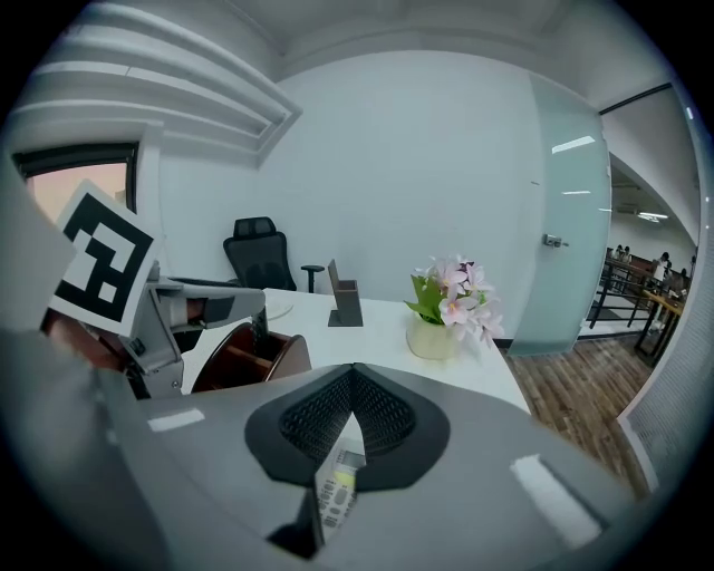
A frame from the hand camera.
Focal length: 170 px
From this vantage point, how far off is the spot at pixel 324,238, in m?
=> ~1.31 metres
From this vantage point, how far off is the spot at pixel 256,223, in m?
=> ~1.24 metres
From this vantage point, how far off is the spot at pixel 276,249, in m?
=> ~1.34 metres
From this vantage point, how far off is the spot at pixel 327,172, in m?
=> ~1.13 metres
From this vantage point, how far off is the spot at pixel 480,201, in m?
=> ~0.92 metres
